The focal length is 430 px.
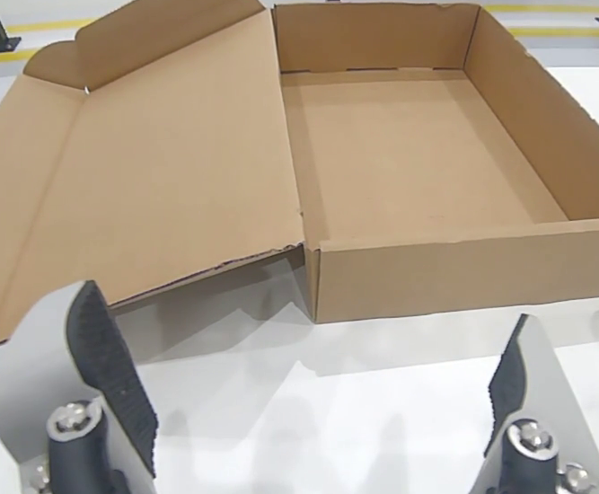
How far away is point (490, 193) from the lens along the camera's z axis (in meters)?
0.351

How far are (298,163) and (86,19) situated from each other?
7.203ft

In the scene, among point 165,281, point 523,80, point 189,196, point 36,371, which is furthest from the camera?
point 523,80

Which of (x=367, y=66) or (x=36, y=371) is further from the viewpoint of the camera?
(x=367, y=66)

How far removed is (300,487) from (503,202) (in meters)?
0.264

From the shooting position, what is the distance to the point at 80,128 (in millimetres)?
424

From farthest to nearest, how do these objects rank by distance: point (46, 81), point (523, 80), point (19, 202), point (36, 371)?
point (46, 81) > point (523, 80) > point (19, 202) > point (36, 371)

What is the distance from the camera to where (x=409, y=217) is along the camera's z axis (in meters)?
0.334

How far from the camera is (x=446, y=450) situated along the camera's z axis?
0.214 meters

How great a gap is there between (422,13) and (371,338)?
0.348 m

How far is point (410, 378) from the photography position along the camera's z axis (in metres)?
0.243

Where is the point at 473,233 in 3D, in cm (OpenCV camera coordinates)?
(9.1, -0.7, 22.6)

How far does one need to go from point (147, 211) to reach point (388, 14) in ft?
1.037

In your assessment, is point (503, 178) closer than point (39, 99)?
Yes

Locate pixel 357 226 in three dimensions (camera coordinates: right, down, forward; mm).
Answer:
(44, -15, 328)

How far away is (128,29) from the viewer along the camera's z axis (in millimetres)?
435

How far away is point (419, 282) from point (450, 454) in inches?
3.75

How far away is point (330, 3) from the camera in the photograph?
0.435m

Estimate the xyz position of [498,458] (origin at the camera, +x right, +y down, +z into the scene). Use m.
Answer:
(0.039, 0.041, 0.079)

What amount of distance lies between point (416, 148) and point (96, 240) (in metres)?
0.275

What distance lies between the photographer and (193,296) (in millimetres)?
285

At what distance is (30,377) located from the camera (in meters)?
0.087

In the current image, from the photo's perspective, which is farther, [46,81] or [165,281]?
[46,81]
